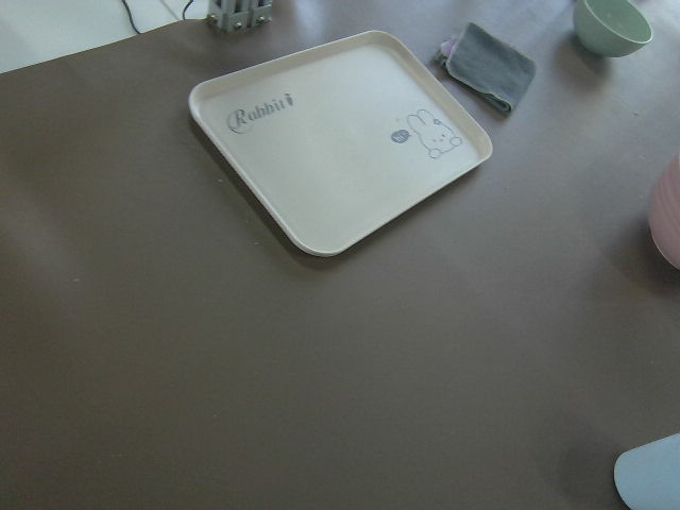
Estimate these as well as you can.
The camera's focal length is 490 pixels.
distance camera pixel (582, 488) Estimated at 44.2 cm.
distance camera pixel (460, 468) Estimated at 41.4 cm.
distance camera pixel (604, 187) Estimated at 65.5 cm.
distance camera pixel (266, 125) Estimated at 51.4 cm.
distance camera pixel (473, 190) Estimated at 57.2 cm.
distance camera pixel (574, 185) Estimated at 63.6 cm.
